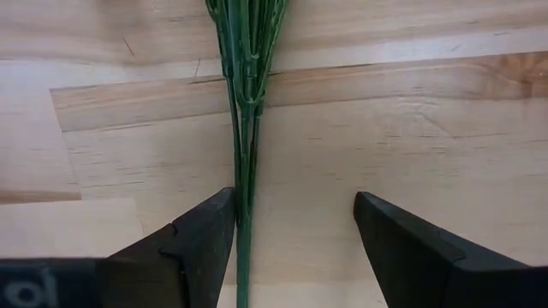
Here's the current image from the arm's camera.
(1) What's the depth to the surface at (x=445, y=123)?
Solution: Roughly 81 mm from the viewpoint.
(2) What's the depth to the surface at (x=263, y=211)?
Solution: Roughly 95 mm from the viewpoint.
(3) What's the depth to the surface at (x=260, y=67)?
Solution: Roughly 79 mm from the viewpoint.
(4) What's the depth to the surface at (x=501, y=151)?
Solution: Roughly 82 mm from the viewpoint.
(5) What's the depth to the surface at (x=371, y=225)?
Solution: Roughly 79 mm from the viewpoint.
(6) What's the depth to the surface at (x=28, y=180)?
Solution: Roughly 99 mm from the viewpoint.
